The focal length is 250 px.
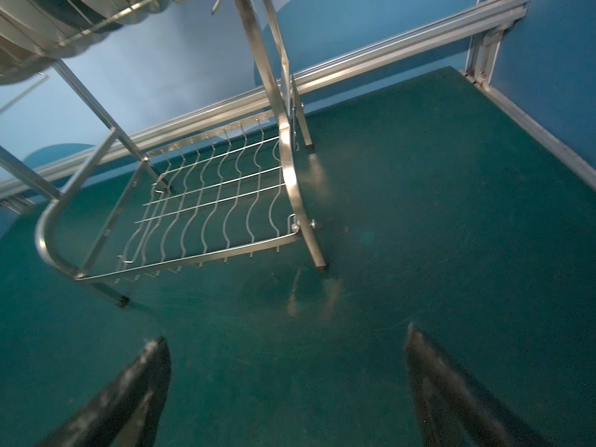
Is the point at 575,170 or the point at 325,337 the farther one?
the point at 575,170

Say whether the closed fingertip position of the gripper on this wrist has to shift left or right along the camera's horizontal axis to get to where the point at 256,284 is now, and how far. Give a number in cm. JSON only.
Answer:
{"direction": "left", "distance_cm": 4.8}

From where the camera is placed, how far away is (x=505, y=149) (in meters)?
0.345

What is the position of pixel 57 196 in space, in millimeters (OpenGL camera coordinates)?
(-310, 32, -300)

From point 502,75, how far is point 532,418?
47.0 centimetres

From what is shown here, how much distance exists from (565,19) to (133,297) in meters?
0.695

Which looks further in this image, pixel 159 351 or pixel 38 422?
pixel 38 422

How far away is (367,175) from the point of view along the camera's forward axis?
385 mm

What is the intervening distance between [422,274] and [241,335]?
215mm

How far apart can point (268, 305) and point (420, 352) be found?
0.241 metres

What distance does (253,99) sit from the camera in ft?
1.533

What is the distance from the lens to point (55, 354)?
0.358m

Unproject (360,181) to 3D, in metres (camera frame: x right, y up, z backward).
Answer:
(0.093, 0.061, -0.383)

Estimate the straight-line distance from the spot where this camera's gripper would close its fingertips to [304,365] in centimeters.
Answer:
19.3

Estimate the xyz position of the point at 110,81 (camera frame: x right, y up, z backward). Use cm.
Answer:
(-38.1, 26.8, -46.3)

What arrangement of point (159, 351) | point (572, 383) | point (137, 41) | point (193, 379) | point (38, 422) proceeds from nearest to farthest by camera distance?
point (159, 351)
point (572, 383)
point (193, 379)
point (38, 422)
point (137, 41)

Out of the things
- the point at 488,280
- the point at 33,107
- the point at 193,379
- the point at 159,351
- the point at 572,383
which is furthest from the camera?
the point at 33,107

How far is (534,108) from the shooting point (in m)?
0.393

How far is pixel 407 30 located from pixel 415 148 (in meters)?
0.206

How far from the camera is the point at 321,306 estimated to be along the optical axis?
0.971 feet

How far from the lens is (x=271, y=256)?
1.153 ft

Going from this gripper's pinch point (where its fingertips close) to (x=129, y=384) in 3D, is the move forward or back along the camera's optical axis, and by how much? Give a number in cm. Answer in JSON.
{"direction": "back", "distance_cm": 2.7}

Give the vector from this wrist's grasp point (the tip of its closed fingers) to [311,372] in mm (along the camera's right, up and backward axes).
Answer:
(20, -94, -164)

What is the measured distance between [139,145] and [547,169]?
69.3 cm

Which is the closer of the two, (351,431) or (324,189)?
(351,431)

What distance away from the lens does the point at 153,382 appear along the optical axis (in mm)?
83

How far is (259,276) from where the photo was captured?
13.39 inches
